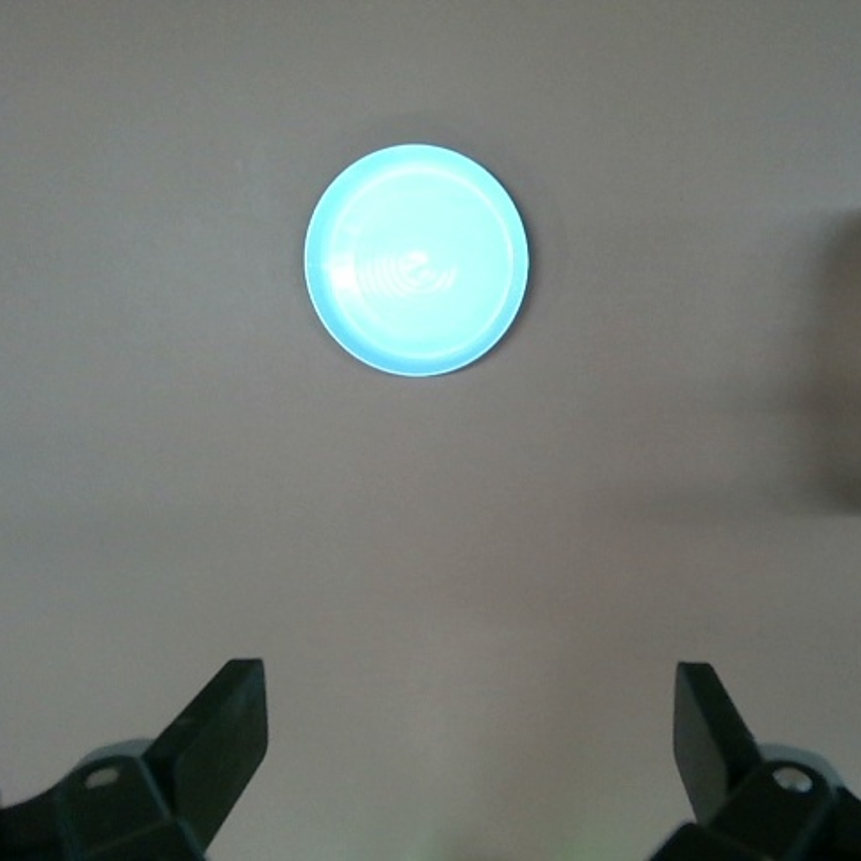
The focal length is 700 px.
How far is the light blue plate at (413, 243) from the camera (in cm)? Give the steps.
Real span ~ 18.5 cm
Opposite edges: (417, 146), (417, 375)
Span in the image = 375 - 146 = 229 px
Distance = focal length * real span / span in the image = 700 * 18.5 / 229 = 56.6 cm
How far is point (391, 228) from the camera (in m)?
0.57
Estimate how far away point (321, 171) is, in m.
0.58
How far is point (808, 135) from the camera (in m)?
0.55
